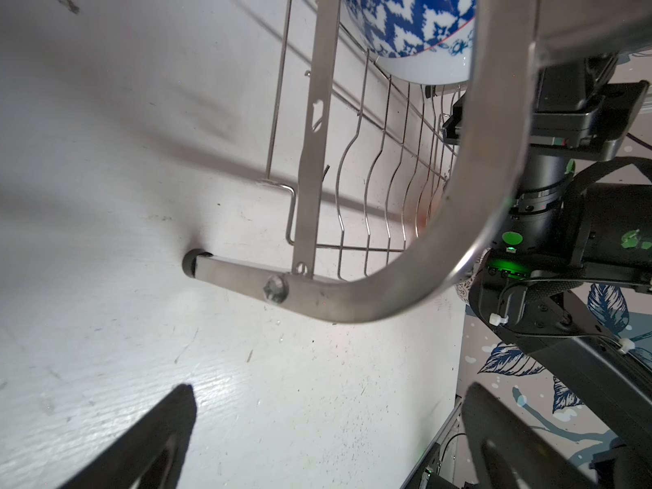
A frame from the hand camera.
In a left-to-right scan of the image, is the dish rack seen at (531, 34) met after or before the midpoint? after
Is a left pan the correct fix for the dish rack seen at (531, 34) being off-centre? no
